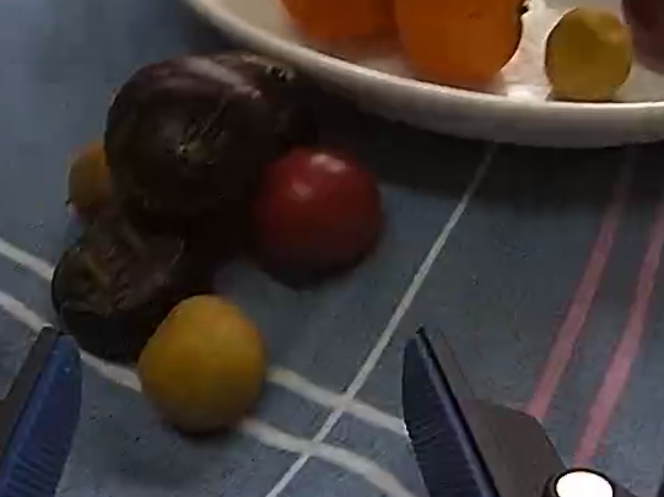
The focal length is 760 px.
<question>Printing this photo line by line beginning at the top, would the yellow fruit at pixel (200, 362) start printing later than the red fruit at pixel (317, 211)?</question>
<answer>Yes</answer>
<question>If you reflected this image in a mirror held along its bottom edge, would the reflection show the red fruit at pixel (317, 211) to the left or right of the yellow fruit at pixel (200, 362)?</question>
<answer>Right</answer>
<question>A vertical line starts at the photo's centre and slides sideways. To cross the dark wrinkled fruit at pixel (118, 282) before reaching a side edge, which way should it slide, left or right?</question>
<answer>Left</answer>
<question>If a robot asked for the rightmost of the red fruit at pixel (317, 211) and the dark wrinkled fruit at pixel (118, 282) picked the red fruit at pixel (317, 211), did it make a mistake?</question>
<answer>No</answer>
